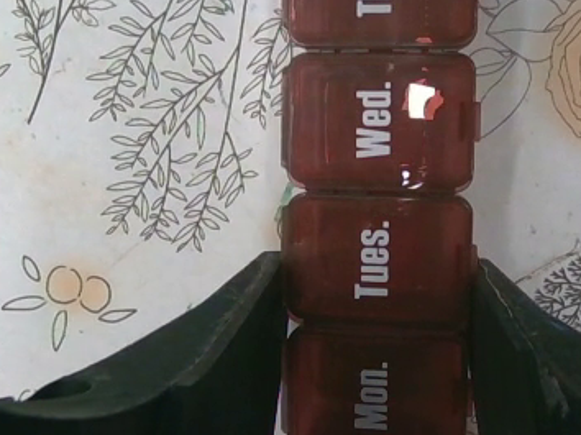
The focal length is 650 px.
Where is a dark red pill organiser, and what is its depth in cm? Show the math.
Location: (379, 122)
Opposite edges: (283, 123), (478, 123)
Apparent span = 478 - 283 = 195 px
True span ≈ 4.0 cm
Distance from the camera = focal length * true span / apparent span = 650 * 4.0 / 195 = 13.3 cm
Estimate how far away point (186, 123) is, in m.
0.154
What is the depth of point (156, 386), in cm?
7.5
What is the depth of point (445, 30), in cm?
12.8
